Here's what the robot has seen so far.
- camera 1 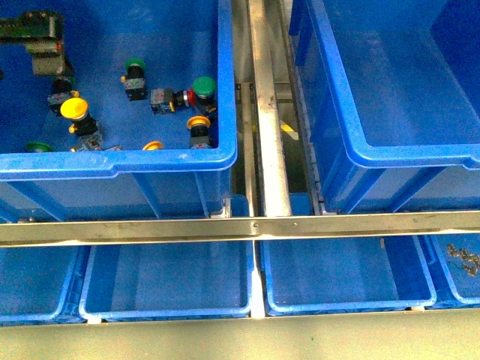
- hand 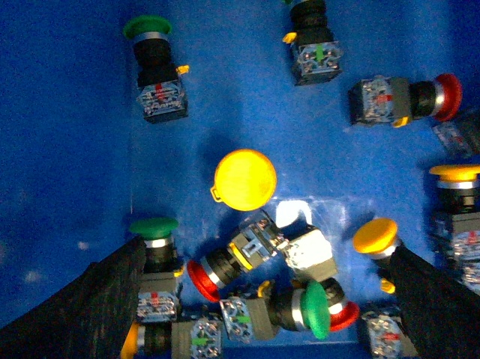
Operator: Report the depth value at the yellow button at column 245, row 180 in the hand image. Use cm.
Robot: 18.1 cm.
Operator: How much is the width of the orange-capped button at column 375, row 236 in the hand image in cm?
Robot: 3.6 cm.
